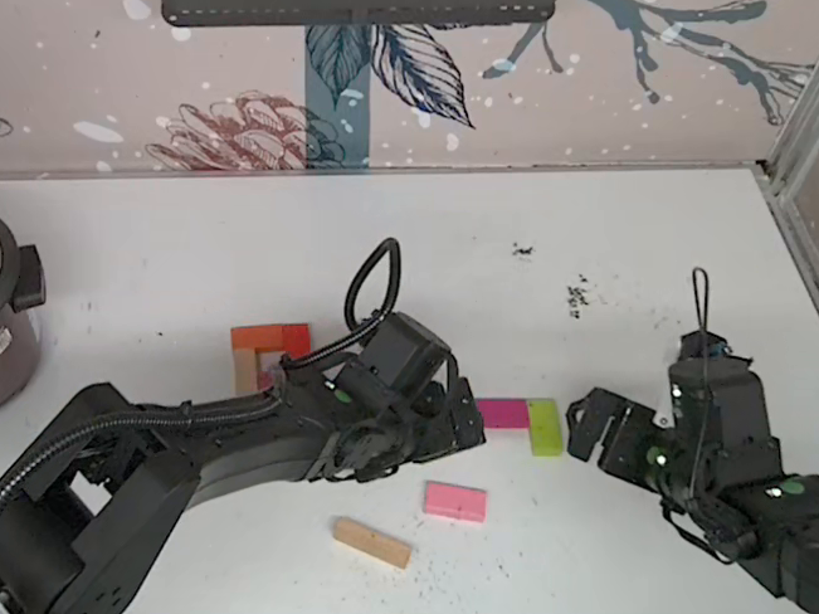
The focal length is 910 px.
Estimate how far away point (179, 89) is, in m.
1.181
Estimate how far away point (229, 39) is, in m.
1.127
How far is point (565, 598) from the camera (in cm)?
87.9
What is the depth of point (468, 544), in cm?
91.1
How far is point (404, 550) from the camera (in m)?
0.892
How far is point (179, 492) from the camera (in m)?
0.506
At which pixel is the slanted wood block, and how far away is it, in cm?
(354, 535), 90.6 cm
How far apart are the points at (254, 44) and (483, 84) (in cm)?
30.1
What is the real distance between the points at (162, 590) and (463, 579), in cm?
29.3
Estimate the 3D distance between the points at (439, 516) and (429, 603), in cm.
8.9
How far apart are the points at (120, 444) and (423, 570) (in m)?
0.446
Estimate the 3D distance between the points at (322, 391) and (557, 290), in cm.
50.1
